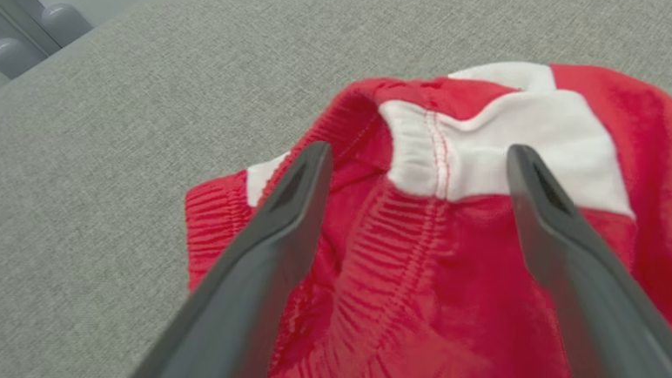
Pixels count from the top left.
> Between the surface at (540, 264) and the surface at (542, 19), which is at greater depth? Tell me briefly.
The surface at (542, 19) lies farther out.
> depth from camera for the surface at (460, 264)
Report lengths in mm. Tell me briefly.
93 mm, roughly.
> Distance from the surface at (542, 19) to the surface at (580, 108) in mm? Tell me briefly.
Approximately 129 mm.
